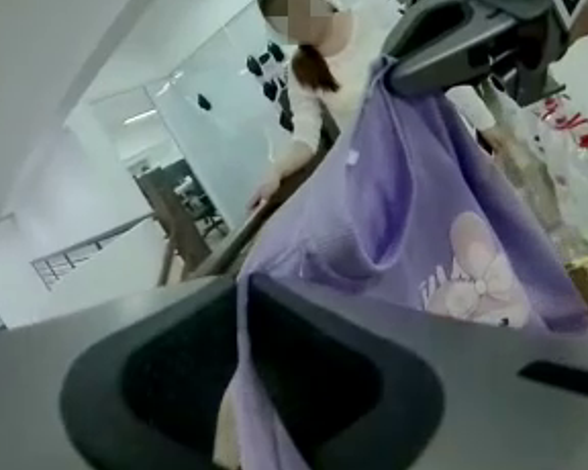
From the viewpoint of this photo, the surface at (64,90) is 5.8 feet away.
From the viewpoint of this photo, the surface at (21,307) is 15.9 feet away.
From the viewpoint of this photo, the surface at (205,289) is 0.3 feet away.
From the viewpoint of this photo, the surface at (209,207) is 13.6 feet away.
